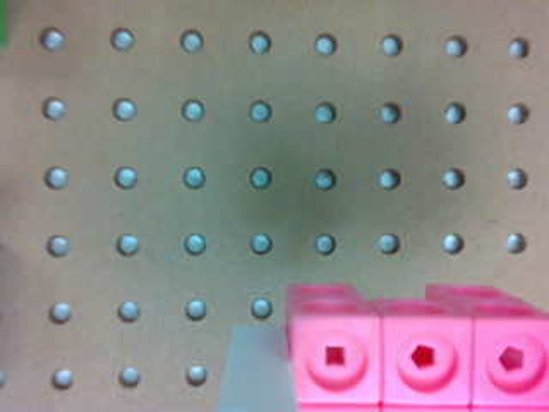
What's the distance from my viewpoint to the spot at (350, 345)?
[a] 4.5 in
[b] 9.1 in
a
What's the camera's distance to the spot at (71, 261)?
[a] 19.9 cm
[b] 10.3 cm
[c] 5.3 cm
a
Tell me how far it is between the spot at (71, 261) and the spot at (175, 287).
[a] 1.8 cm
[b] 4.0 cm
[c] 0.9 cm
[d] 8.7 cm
b
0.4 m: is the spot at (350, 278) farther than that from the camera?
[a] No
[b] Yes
a
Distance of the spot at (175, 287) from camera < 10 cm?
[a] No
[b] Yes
a
